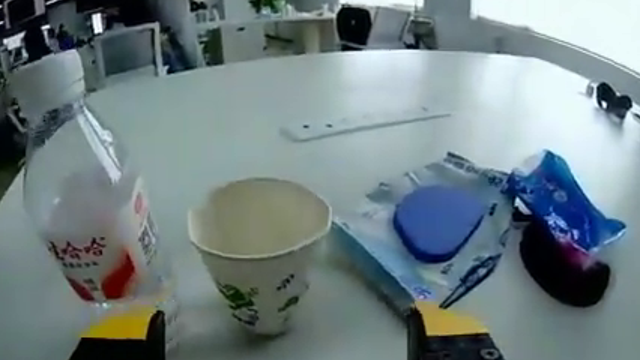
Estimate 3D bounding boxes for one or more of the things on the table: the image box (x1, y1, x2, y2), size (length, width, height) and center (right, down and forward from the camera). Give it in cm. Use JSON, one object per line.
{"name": "paper cup", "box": [188, 178, 332, 334], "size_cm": [7.4, 6.3, 8.1], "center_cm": [-3.3, 5.2, 18.2]}

